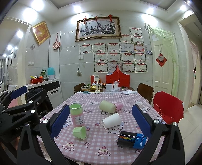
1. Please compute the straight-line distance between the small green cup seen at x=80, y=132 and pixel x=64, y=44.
1.806 meters
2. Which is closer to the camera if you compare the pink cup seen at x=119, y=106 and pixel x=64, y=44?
The pink cup seen at x=119, y=106
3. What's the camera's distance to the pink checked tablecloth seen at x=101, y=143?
0.261 meters
